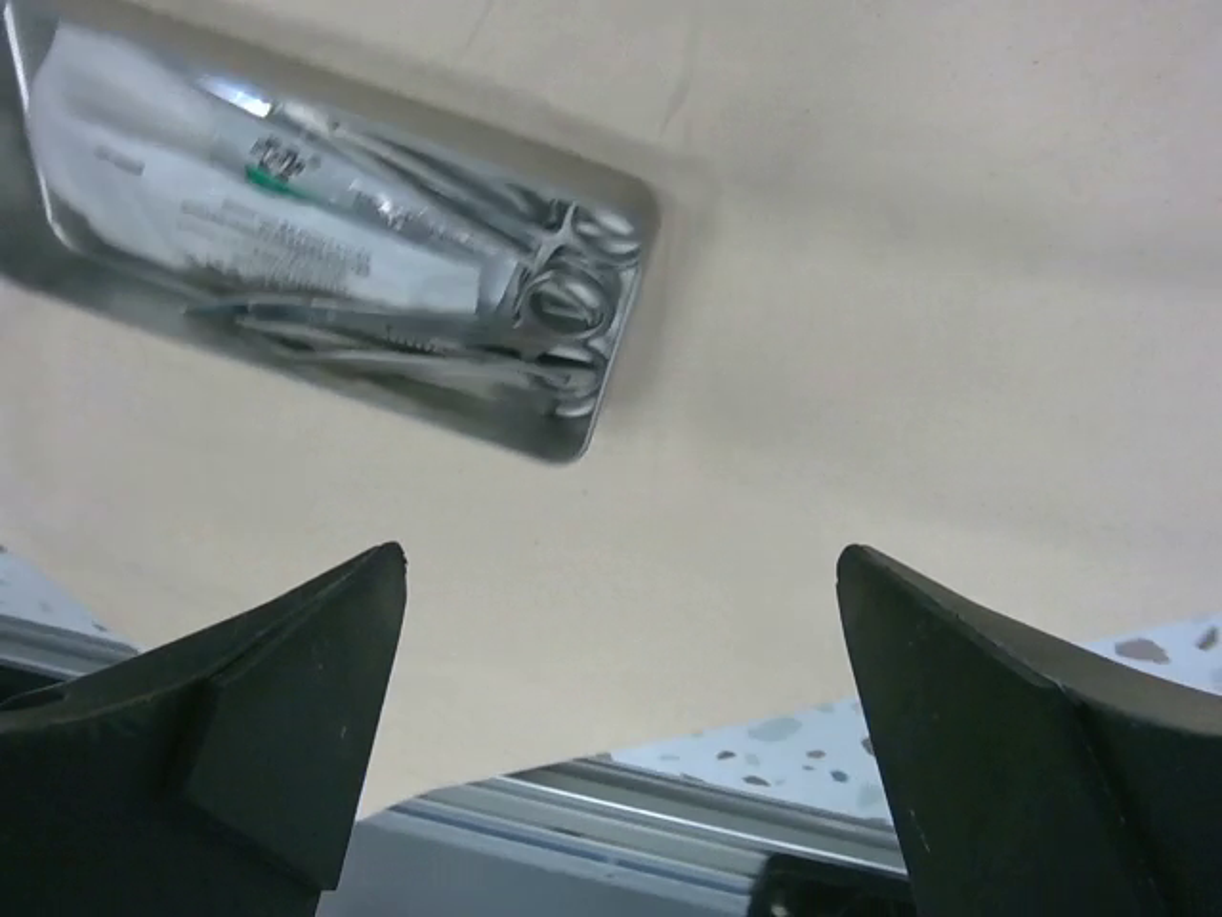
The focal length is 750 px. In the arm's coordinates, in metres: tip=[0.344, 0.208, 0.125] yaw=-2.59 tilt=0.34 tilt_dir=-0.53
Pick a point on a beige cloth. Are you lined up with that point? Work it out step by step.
Beige cloth: pixel (927, 329)
Spot straight below the gripper: (678, 339)
Error right in the image ≈ 0.075 m
Error up in the image ≈ 0.010 m
Image right, in the arm's axes = (cos(yaw), sin(yaw)) = (cos(-2.59), sin(-2.59)) = (-0.852, -0.524)
Image up, in the arm's axes = (-sin(yaw), cos(yaw)) = (0.524, -0.852)
Move = error right * image right + error up * image up = 0.075 * (-0.852, -0.524) + 0.010 * (0.524, -0.852) = (-0.059, -0.048) m
New position = tip + move = (0.344, 0.208) + (-0.059, -0.048) = (0.285, 0.160) m
Distance to move = sqrt((-0.059)^2 + (-0.048)^2) = 0.076 m
Lined up (within 0.02 m)? 0.076 >= 0.02, so no
